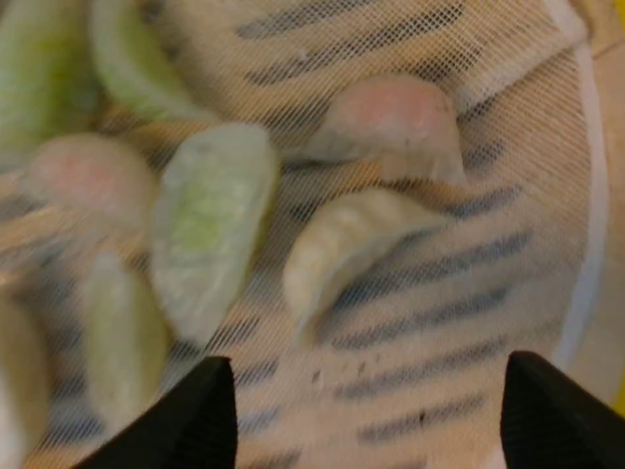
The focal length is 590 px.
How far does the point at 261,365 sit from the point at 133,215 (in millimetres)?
56

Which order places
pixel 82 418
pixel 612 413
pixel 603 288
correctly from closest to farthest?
pixel 612 413
pixel 603 288
pixel 82 418

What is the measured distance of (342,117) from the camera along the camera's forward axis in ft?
0.541

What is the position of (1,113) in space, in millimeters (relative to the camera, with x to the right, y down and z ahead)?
(-83, -32, 165)

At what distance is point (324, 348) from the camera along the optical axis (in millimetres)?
175

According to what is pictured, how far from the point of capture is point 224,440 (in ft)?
0.357

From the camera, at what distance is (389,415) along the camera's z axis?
172 mm

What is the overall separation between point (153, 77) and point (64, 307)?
68 millimetres

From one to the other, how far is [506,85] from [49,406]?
0.519ft

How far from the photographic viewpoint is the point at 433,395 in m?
0.170

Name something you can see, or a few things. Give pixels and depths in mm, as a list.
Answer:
- cream dumpling (342,243): 163 mm

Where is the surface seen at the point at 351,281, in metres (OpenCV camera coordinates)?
(0.011, 0.014, 0.171)

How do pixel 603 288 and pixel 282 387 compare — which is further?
pixel 282 387

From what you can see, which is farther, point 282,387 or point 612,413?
point 282,387

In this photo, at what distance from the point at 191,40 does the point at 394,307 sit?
0.095 m

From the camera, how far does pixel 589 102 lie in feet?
0.502

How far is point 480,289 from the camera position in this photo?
0.552 feet

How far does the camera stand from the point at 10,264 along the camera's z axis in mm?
171
